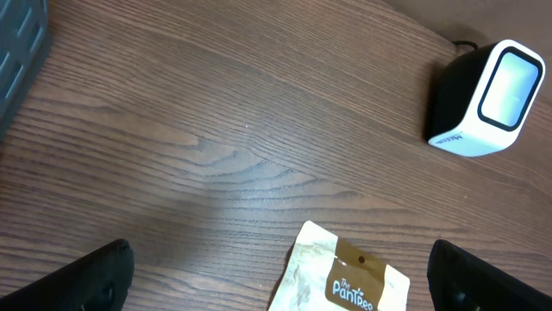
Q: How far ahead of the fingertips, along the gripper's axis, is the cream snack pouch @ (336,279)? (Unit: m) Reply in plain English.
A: Along the gripper's pointing direction, the cream snack pouch @ (336,279) lies ahead of the fingertips by 0.131 m.
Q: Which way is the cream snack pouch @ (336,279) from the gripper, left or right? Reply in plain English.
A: To bring the tool in line with the cream snack pouch @ (336,279), nudge it right.
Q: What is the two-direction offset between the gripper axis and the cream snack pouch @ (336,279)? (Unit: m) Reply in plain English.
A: The alignment correction needed for the cream snack pouch @ (336,279) in the gripper's frame is 0.062 m to the right and 0.167 m down.
